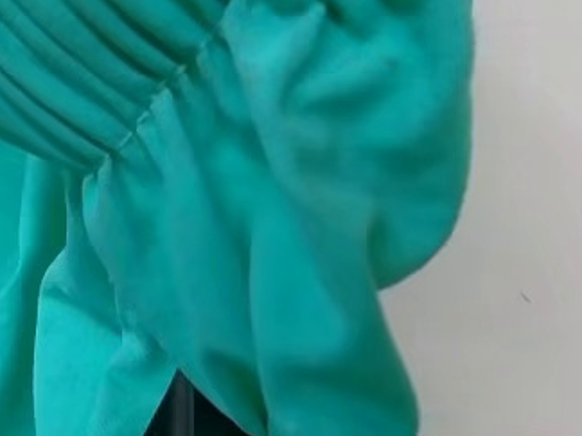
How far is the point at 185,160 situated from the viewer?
0.069 metres

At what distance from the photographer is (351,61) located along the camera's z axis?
0.217ft

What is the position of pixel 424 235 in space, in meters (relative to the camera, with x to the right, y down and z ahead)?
(0.012, 0.002, 0.067)

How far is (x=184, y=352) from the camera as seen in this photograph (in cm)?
6.8

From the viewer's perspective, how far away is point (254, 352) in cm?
6.3

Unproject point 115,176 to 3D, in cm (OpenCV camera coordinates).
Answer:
(-1.9, -0.4, 7.4)

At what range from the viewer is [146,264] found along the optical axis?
0.235ft

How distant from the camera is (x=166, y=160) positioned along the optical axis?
0.070 m

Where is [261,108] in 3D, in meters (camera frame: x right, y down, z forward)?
(-0.003, -0.010, 0.065)

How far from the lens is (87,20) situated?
0.231ft

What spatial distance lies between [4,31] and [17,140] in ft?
0.040

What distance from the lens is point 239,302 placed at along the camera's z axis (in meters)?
0.064

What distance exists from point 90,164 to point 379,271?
3.4 cm

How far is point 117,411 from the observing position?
0.268 ft

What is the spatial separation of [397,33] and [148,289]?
3.4 centimetres

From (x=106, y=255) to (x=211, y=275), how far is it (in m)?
0.016
